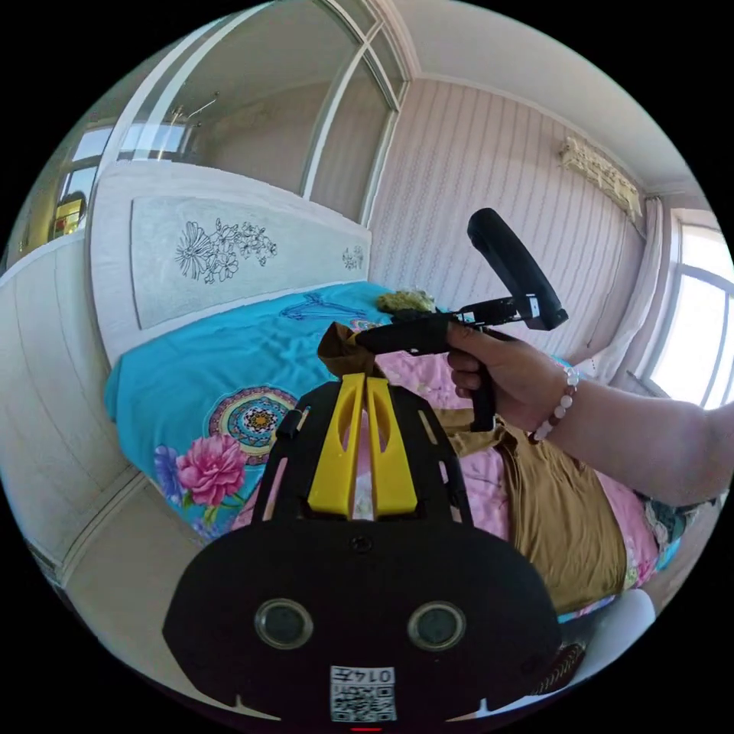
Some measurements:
Q1. Any idea how far pixel (407, 215) is from pixel (538, 229) (m)?
A1. ~1.36m

Q2. From this vantage point, how far off is pixel (204, 512) (m)?
A2. ~0.27m

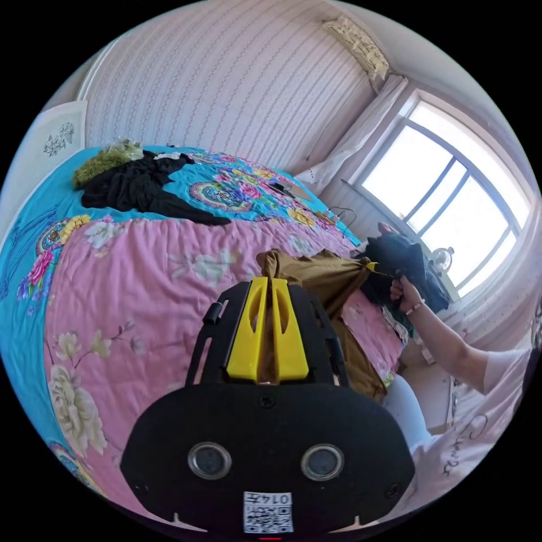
Q3. Any idea how far pixel (190, 341) is from the pink quilted floral bedspread @ (141, 293) (m)?
A3. ~0.17m

Q4. From this vantage point, how far off is the pink quilted floral bedspread @ (141, 293) (m)?
A4. ~0.30m

